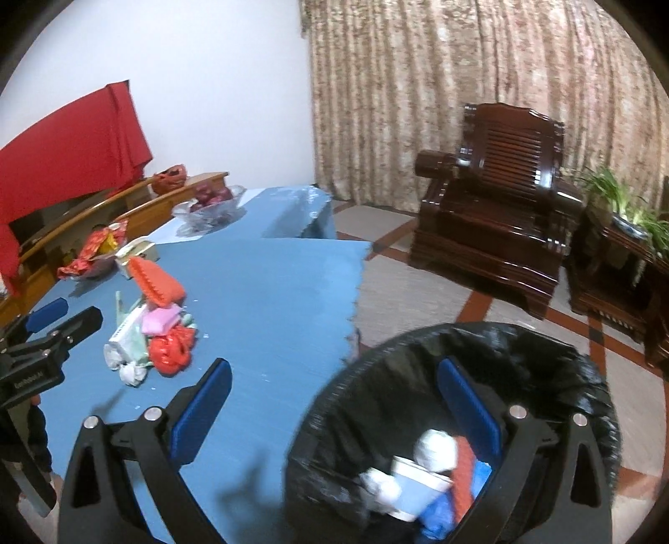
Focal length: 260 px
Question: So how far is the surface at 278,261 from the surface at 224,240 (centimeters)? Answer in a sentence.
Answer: Going straight from the surface at 278,261 to the surface at 224,240 covers 23.0 centimeters.

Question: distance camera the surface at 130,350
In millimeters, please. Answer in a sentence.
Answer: The distance from the camera to the surface at 130,350 is 282 millimeters.

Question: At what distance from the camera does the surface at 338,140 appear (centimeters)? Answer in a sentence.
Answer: The surface at 338,140 is at a depth of 220.9 centimeters.

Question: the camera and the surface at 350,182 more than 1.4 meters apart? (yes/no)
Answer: yes

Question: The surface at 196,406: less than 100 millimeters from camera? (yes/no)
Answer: yes

